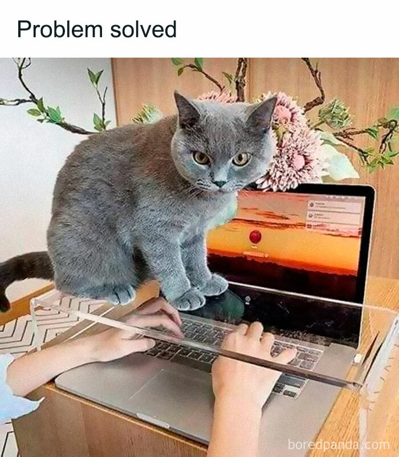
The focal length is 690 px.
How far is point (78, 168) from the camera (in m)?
0.85
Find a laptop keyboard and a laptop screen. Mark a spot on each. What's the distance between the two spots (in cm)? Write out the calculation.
Laptop keyboard: pixel (216, 339), depth ≈ 86.3 cm
Laptop screen: pixel (293, 243), depth ≈ 99.5 cm
Offset in the image plane ≈ 16.3 cm
Depth offset = 99.5 − 86.3 = 13.2 cm
Straight-line distance = √(offset in the image plane² + depth offset²) = √(16.3² + 13.2²) = 21.0 cm
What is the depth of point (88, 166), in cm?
84.3
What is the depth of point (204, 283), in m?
0.94
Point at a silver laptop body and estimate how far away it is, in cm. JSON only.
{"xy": [190, 385], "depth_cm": 87.0}
